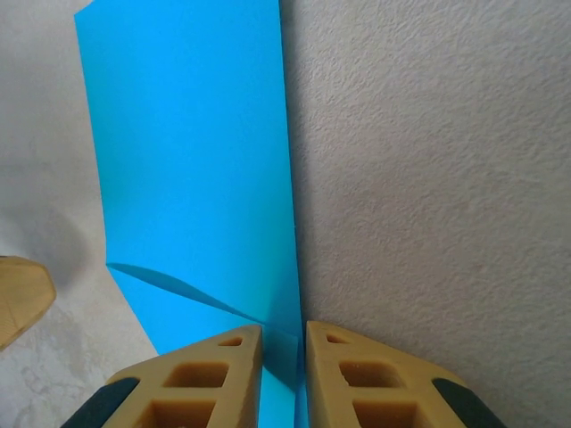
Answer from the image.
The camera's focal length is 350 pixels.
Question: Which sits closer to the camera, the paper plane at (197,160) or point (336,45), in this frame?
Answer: Point (336,45) is closer.

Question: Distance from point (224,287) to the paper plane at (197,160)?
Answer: Just about 3.9 cm.

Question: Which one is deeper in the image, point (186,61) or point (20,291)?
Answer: Point (20,291).

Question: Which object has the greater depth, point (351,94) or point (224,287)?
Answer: The more distant is point (224,287).

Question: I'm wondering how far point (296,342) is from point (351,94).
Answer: About 6.4 cm, straight-line.

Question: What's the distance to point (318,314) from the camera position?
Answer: It's 9.1 cm away.

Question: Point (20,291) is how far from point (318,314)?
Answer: About 13.5 cm, straight-line.

